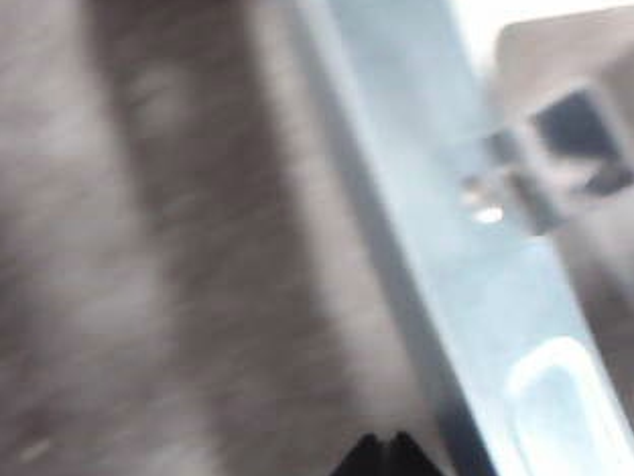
Quick one: depth of pixel (161, 363)? In centimeters, please. Number only.
14.4
Pixel (283, 173) or pixel (41, 452), farther from camera?
pixel (283, 173)
the depth at pixel (482, 300)? In centimeters, please. Number only.
12.5
